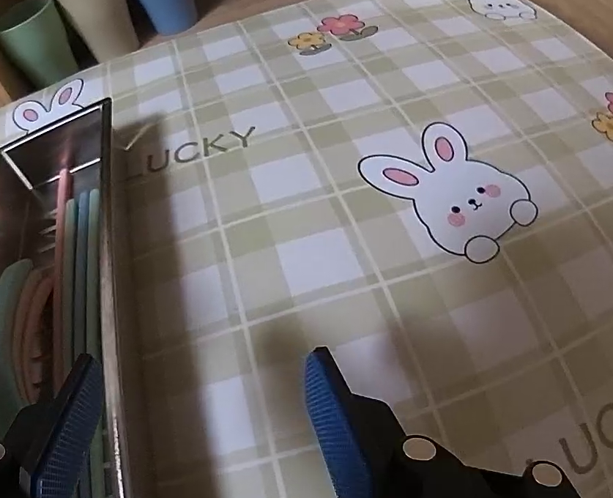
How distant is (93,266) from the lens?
9.09 inches

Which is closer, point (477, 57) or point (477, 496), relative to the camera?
point (477, 496)

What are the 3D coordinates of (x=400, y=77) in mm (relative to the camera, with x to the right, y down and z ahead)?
(72, -121, 308)

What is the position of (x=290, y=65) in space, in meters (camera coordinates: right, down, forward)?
(-0.008, -0.142, 0.335)

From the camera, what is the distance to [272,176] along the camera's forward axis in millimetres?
260

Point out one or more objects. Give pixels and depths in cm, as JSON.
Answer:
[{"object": "green spoon", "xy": [6, 310], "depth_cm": 18.4}]

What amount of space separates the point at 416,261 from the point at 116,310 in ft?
0.46

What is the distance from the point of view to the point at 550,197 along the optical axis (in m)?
0.23

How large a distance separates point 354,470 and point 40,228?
267 millimetres

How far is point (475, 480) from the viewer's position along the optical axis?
0.08 metres

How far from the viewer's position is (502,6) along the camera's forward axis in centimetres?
36.9

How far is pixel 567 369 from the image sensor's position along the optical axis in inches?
6.84

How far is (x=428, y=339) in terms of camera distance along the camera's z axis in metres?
0.19

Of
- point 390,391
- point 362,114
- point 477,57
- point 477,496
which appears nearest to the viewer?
point 477,496

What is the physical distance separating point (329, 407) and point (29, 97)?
412 millimetres

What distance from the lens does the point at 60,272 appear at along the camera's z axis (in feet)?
0.77

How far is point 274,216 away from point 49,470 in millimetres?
185

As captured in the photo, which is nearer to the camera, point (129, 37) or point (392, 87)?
point (392, 87)
